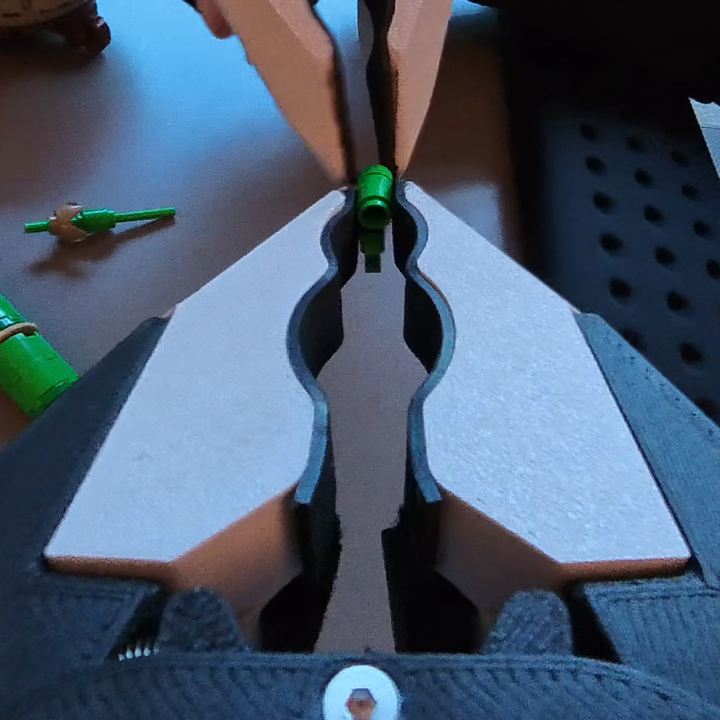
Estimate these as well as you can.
1. Give the depth of the thin green stem at (x=98, y=220) relative to the camera. Use millimetres. Digits only.
214
2. What depth does the camera see the surface at (x=501, y=570) at, in millimetres? Digits only.
71
3. Which sits further from the lens, the surface at (x=446, y=525) or the surface at (x=399, y=228)?
surface at (x=399, y=228)
4. How much distance separates the camera from the surface at (x=576, y=64), in millimetres? Digits only.
296
5. Report the depth value at the surface at (x=632, y=513). Use millimetres. Digits only.
71
6. What's the length of the vector from the thin green stem at (x=98, y=220) to the surface at (x=399, y=228), in millimetres? Digits only.
132
7. How far away from the viewer does the surface at (x=351, y=560) sit, in millimetres? Digits only.
195
